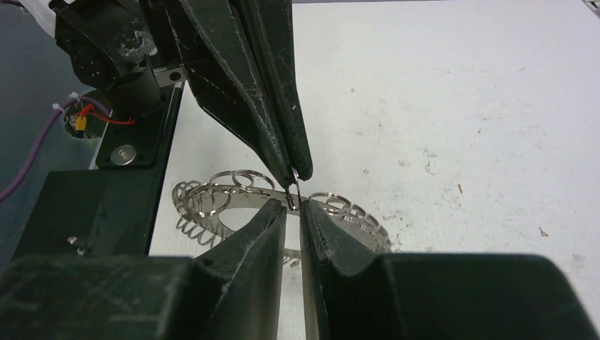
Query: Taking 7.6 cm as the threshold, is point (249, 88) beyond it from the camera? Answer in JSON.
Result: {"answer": true}
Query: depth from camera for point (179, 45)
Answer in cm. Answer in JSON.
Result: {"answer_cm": 15}
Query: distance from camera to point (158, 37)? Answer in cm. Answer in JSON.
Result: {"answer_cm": 16}
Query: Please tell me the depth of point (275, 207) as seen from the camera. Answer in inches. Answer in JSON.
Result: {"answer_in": 5}
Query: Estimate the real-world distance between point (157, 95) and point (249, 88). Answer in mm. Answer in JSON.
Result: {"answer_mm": 320}
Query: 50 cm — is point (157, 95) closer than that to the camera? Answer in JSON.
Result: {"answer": true}
